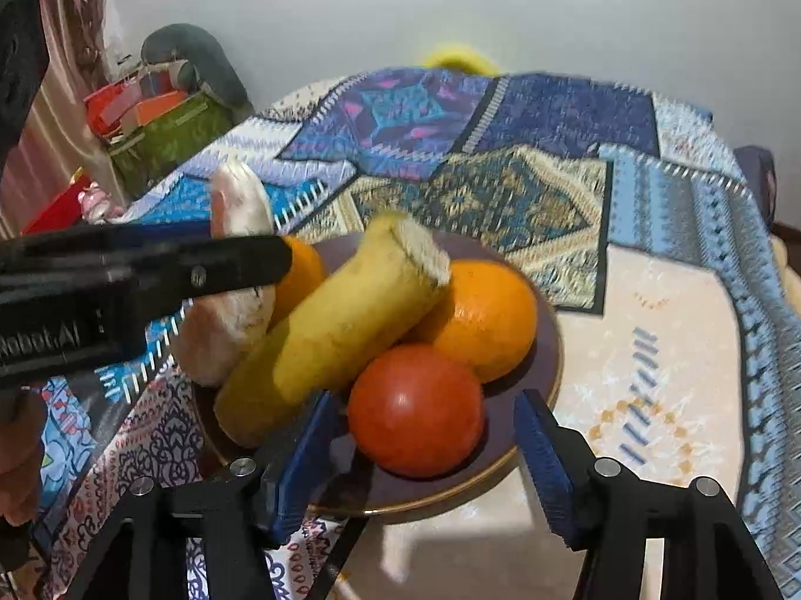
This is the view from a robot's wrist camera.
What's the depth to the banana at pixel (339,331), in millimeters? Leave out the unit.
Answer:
121
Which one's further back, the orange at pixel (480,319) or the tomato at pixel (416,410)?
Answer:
orange
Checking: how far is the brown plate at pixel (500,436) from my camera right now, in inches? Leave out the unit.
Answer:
5.4
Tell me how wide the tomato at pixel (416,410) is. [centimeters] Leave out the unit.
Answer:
4.9
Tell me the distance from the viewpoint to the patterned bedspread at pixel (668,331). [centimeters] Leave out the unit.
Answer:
17.1
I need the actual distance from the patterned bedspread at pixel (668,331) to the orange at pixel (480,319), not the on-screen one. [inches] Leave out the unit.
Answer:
4.7
